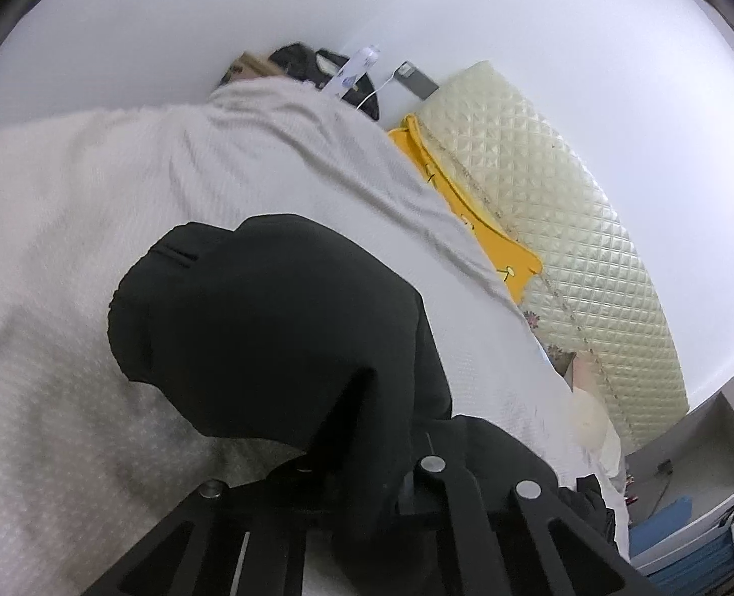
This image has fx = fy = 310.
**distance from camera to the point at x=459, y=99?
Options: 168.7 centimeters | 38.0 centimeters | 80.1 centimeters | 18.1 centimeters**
80.1 centimeters

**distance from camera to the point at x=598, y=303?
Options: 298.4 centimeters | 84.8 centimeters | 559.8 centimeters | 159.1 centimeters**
84.8 centimeters

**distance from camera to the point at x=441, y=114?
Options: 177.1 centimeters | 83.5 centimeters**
83.5 centimeters

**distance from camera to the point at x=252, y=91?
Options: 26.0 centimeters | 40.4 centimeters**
40.4 centimeters

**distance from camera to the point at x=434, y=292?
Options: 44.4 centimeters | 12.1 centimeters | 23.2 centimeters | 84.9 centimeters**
44.4 centimeters

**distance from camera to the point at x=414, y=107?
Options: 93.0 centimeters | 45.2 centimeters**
93.0 centimeters

